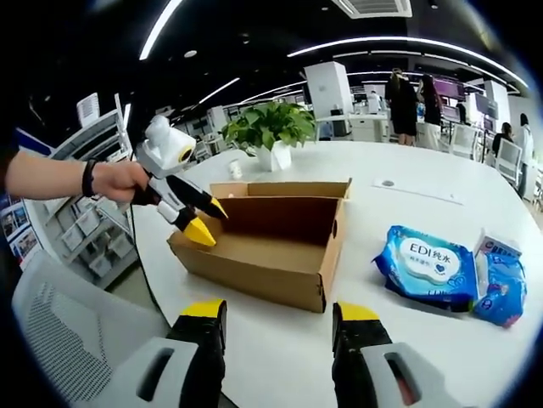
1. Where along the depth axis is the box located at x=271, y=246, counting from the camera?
roughly 35 cm
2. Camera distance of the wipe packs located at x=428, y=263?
roughly 19 cm
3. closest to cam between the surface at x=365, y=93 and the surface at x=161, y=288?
the surface at x=161, y=288
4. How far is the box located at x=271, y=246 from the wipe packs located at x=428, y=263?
roughly 28 cm
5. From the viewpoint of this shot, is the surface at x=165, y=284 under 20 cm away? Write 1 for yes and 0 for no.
0
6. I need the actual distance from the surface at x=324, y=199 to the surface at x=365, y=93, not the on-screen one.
roughly 638 cm
